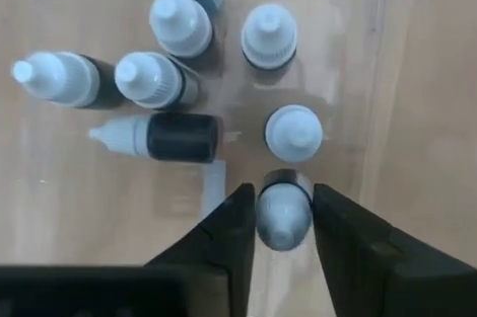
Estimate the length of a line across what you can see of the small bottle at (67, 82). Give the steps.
Actual size ~ 1.7 cm
Opposite edges: (63, 105), (73, 54)
Size in the image = sqrt((73 - 63)**2 + (105 - 54)**2) = 52 px
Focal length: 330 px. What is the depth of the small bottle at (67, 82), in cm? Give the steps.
Depth = focal length * actual size / size in the image = 330 * 1.7 / 52 = 10.8 cm
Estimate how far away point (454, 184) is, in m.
0.13
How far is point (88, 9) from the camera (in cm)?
14.3
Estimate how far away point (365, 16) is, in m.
0.13
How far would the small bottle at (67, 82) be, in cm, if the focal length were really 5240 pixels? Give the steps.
Depth = focal length * actual size / size in the image = 5240 * 1.7 / 52 = 171.3 cm
